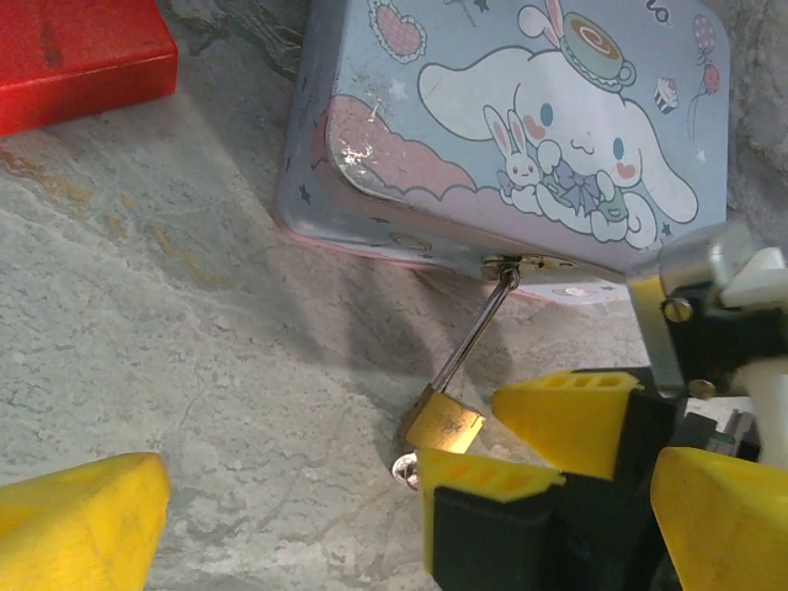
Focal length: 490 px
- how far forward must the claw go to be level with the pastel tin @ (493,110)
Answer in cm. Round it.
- 9 cm.
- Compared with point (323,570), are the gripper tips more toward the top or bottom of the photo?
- Top.
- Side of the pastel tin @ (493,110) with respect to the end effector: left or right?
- Right.
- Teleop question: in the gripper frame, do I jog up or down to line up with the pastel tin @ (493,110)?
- Up.
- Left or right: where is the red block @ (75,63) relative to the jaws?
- Left.
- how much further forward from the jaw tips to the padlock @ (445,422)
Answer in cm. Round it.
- 9 cm.
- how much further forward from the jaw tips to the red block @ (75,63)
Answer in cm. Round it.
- 8 cm.
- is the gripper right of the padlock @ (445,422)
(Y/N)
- N.
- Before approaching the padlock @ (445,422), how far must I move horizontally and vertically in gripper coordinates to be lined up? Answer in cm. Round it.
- 2 cm right, 6 cm down.
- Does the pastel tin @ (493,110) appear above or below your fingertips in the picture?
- Above.
